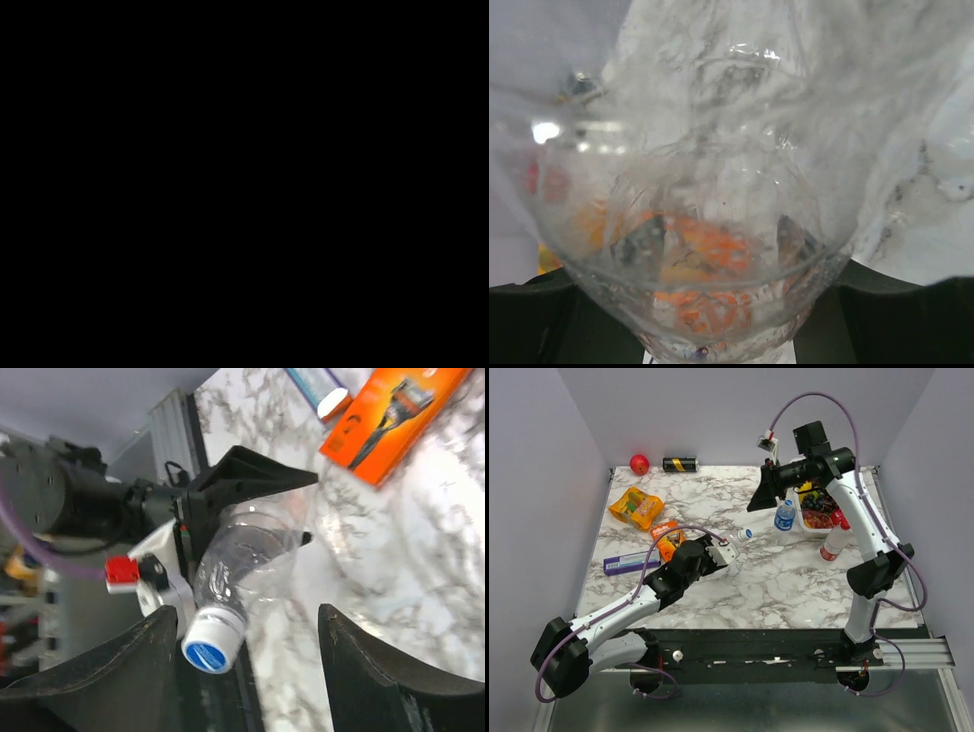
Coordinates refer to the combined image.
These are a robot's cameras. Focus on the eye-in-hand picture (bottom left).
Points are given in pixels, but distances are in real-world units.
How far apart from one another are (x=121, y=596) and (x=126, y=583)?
0.51 m

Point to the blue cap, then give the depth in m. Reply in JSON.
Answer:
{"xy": [209, 648], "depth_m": 0.202}

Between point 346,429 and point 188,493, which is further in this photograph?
point 346,429

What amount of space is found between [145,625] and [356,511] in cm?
39.7

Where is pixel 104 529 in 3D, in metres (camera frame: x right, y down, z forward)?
(-0.110, -0.016, 0.294)

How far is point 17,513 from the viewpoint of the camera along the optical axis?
249 millimetres

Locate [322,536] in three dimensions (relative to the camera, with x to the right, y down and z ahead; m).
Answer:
(0.109, -0.018, 0.486)

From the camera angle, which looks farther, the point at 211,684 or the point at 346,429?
the point at 211,684

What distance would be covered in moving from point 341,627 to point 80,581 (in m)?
0.81

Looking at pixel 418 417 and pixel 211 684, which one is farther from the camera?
pixel 211 684

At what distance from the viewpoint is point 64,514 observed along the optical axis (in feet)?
0.83

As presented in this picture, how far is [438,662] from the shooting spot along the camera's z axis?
1.226 feet

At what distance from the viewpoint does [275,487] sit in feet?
1.00

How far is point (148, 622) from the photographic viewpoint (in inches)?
4.85

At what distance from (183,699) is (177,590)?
0.39 meters

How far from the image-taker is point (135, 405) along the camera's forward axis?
0.77 metres

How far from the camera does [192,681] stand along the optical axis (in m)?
0.57

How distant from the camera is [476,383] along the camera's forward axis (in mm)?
407
